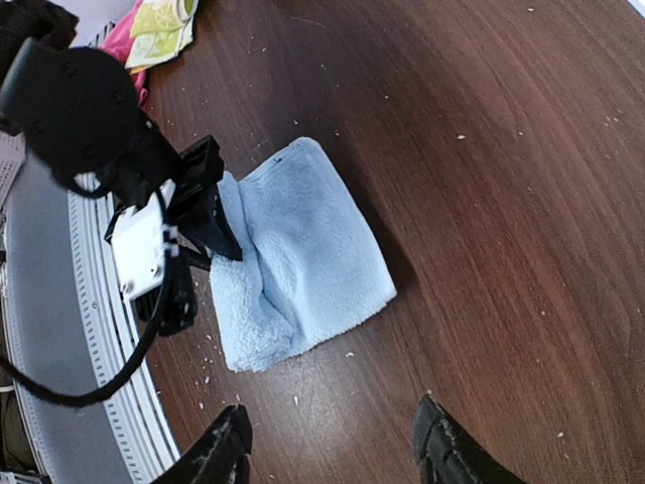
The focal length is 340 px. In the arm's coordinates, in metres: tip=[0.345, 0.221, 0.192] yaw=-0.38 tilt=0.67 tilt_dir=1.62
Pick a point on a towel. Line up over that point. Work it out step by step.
Towel: pixel (312, 277)
Where the gripper would land: (404, 347)
Gap right in the picture ≈ -0.071 m
Gap up in the picture ≈ 0.059 m
Picture right, in the arm's axes = (cos(yaw), sin(yaw)) = (cos(-0.38), sin(-0.38)) = (0.929, -0.371)
Picture up, in the arm's axes = (-sin(yaw), cos(yaw)) = (0.371, 0.929)
Move = gap right × picture right + gap up × picture up = -0.071 × (0.929, -0.371) + 0.059 × (0.371, 0.929) = (-0.044, 0.081) m
New position = tip + move = (0.345, 0.221) + (-0.044, 0.081) = (0.301, 0.302) m
Length of the move = √((-0.044)² + 0.081²) = 0.092 m
Lined up already (within 0.02 m)? 0.092 ≥ 0.02, so no
